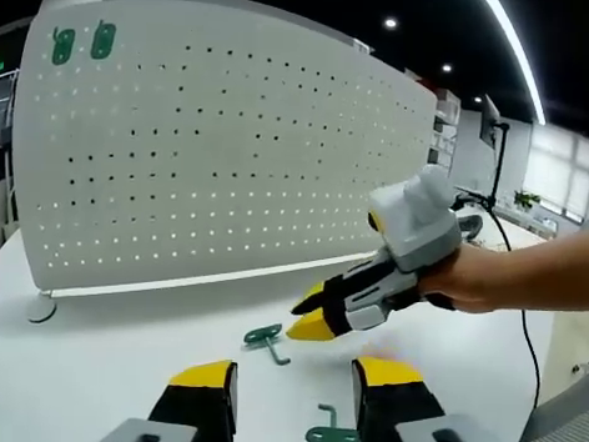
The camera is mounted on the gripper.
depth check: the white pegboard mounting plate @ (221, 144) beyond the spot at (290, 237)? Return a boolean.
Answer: false
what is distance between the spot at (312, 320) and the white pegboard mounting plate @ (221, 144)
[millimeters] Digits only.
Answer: 225
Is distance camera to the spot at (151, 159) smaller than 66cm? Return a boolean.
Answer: true
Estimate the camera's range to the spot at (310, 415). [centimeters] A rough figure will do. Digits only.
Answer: 18
